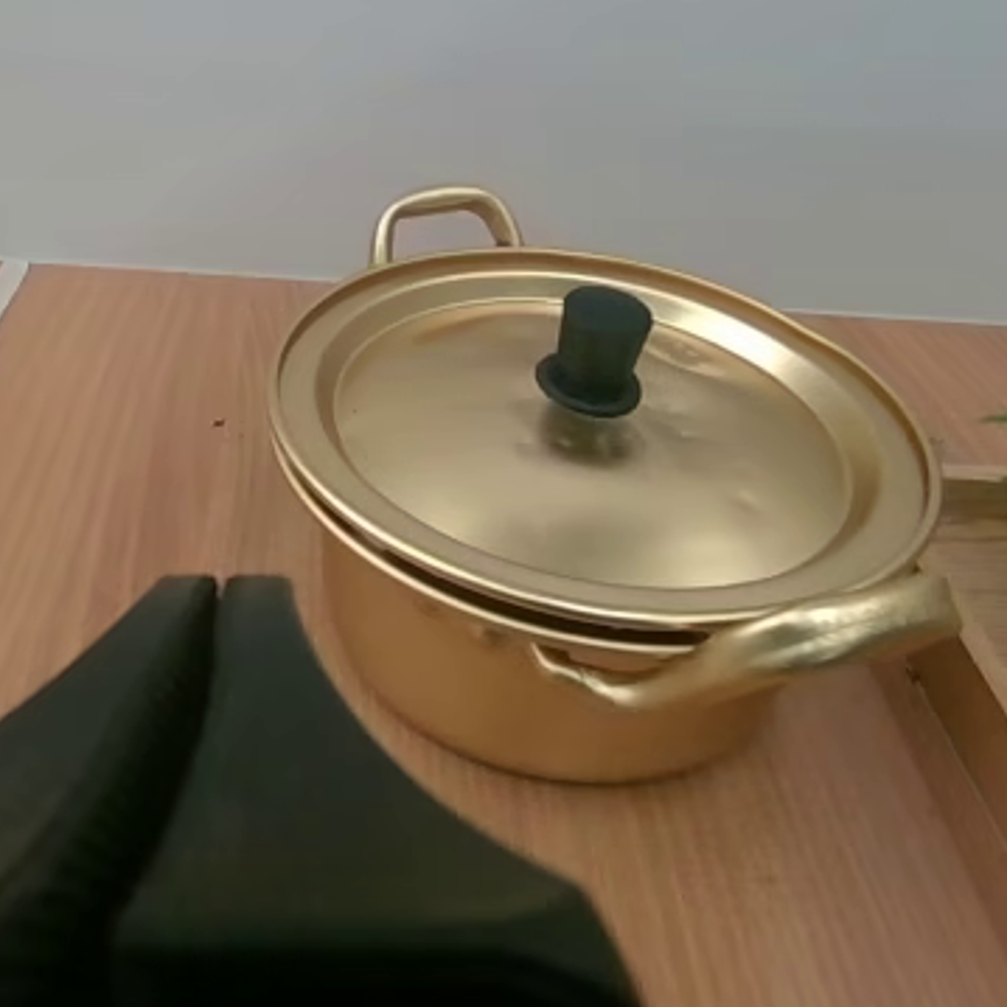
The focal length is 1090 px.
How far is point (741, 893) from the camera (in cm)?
24.8
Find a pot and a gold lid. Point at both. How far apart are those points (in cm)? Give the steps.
Pot: pixel (612, 500), depth ≈ 25.1 cm
Gold lid: pixel (767, 481), depth ≈ 26.3 cm
Gap across the image ≈ 4.0 cm
Depth gap = 26.3 − 25.1 = 1.2 cm
Distance = √(gap across the image² + depth gap²) = √(4.0² + 1.2²) = 4.2 cm
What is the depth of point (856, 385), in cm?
30.1
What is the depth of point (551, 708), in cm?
24.7
